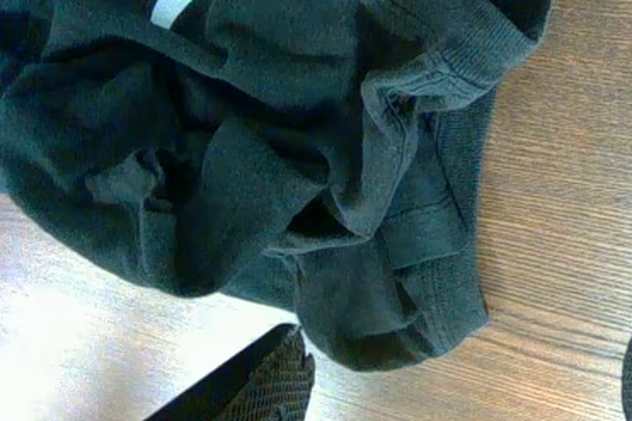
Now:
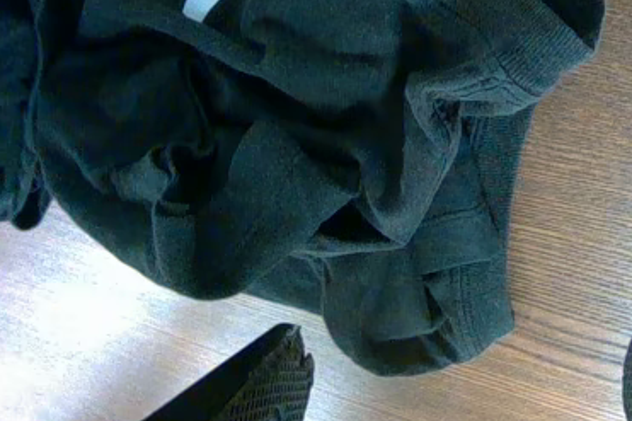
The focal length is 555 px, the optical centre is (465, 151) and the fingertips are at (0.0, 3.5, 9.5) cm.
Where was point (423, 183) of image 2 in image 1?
[381, 176]
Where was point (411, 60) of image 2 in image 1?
[369, 59]
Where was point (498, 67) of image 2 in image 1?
[441, 61]
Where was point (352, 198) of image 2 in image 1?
[318, 194]
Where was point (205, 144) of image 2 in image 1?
[182, 145]
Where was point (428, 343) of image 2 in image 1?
[404, 338]
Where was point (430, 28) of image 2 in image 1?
[384, 27]
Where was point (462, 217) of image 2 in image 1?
[429, 211]
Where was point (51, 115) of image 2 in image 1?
[21, 123]
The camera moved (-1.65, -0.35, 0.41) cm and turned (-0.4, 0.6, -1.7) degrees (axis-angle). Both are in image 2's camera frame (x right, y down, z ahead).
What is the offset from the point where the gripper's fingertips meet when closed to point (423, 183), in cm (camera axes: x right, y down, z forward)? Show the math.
Match in image 1: (381, 176)
Lens distortion: small
Without the rotation = (381, 176) rotated by (0.4, -0.6, 1.7) degrees = (374, 170)
Parallax in x = 374 - 423 = -49 px
Pixels from centre = 374 - 465 = -91 px
Depth = (focal length · move right - pixels from centre · move ahead) / parallax = (555 · (-1.65) - (-91) · 0.41) / (-49) = (-915.75 - (-37.31)) / (-49) = -878.44 / (-49) = 17.9 cm
Right of the camera = (x - centre x) · depth / focal length = (423 - 465) · 17.9 / 555 = -1.4 cm
Down from the camera = (y - centre y) · depth / focal length = (183 - 151) · 17.9 / 555 = 1.0 cm
From the fingertips = (right, down, depth) - fingertips = (-1.4, 1.0, 17.9) - (0.0, 3.5, 9.5) = (-1.4, -2.5, 8.4) cm
Between the fingers? no
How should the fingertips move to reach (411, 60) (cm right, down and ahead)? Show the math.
Match in image 1: (369, 59)
Lens distortion: small
Without the rotation = (369, 59) rotated by (0.4, -0.6, 1.7) degrees = (366, 52)
Parallax in x = 366 - 411 = -45 px
Pixels from centre = 366 - 465 = -99 px
Depth = (focal length · move right - pixels from centre · move ahead) / parallax = (555 · (-1.65) - (-99) · 0.41) / (-45) = (-915.75 - (-40.59)) / (-45) = -875.16 / (-45) = 19.4 cm
Right of the camera = (x - centre x) · depth / focal length = (411 - 465) · 19.4 / 555 = -1.9 cm
Down from the camera = (y - centre y) · depth / focal length = (60 - 151) · 19.4 / 555 = -3.2 cm
From the fingertips = (right, down, depth) - fingertips = (-1.9, -3.2, 19.4) - (0.0, 3.5, 9.5) = (-1.9, -6.7, 9.9) cm
Between the fingers? no
